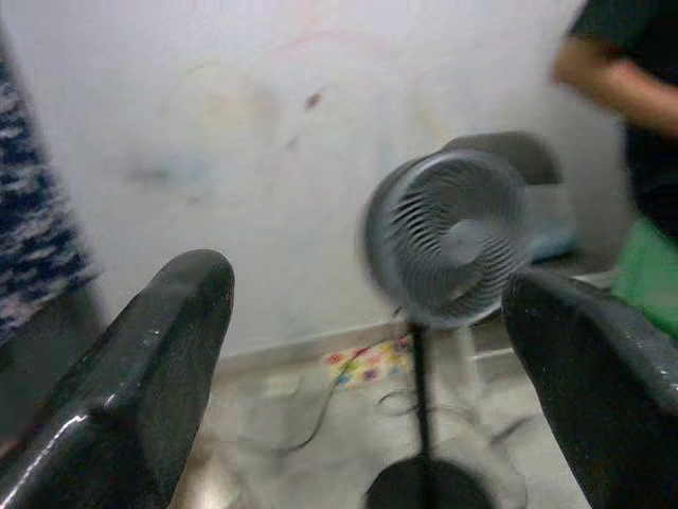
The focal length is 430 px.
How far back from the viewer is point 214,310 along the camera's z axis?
85mm

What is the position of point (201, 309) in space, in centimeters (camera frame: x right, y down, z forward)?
(-2.5, 1.0, 7.8)

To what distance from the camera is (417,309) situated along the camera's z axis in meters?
0.615

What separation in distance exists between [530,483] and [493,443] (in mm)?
127

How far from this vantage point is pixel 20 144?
869 mm

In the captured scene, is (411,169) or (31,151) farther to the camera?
(31,151)

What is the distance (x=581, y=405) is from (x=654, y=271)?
3.492ft

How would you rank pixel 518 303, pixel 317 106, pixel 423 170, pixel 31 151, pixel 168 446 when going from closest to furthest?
1. pixel 168 446
2. pixel 518 303
3. pixel 423 170
4. pixel 31 151
5. pixel 317 106

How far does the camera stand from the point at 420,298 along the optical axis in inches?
24.33

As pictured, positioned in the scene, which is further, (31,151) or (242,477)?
(242,477)

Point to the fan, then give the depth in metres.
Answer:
[451,239], 0.601 metres

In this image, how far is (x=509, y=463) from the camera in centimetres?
101.3

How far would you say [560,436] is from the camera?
0.265 feet

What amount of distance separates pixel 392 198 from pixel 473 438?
801mm

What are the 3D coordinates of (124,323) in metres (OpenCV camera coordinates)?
(-0.033, 0.011, 0.066)

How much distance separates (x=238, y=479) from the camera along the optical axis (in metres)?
1.045

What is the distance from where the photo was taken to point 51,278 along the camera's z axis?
2.998ft

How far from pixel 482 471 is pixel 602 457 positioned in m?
1.084
